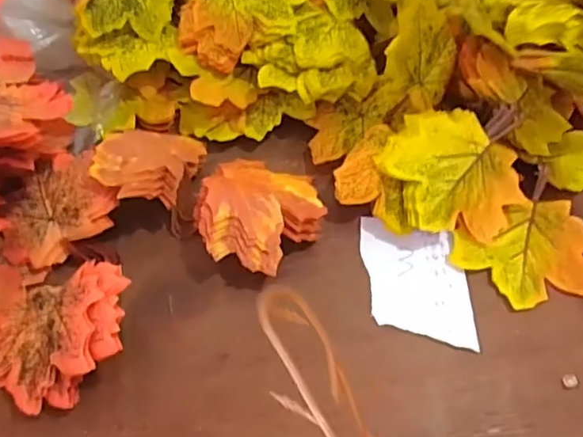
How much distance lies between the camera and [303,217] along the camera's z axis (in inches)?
15.32

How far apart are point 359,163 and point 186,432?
20.8 centimetres

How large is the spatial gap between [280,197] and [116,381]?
0.157m

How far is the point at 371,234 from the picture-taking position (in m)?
0.414

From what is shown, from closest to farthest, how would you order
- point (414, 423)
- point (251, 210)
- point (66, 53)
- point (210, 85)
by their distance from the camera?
point (414, 423)
point (251, 210)
point (210, 85)
point (66, 53)

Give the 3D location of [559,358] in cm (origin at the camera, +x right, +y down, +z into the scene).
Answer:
(16.6, 8.7, 36.9)

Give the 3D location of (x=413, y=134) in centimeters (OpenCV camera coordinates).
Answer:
(8.4, -5.8, 40.9)

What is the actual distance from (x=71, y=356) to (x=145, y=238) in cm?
11.4

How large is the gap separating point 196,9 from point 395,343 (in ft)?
0.960

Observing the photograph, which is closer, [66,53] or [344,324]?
[344,324]

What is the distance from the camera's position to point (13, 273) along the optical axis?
1.247ft

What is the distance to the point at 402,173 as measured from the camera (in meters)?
0.395

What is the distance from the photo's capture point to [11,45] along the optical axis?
1.465 ft

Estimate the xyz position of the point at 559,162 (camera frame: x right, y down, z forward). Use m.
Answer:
(0.199, -0.042, 0.443)

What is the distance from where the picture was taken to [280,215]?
38.1cm

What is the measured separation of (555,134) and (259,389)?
29.3 centimetres

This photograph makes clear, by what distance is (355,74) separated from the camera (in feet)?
1.459

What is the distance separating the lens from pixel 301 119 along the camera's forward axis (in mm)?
454

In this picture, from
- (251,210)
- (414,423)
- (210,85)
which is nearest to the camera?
(414,423)

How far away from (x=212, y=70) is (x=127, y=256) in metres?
0.163

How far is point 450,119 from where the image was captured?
0.410m

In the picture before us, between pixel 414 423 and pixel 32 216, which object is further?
pixel 32 216

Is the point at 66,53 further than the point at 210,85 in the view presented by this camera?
Yes
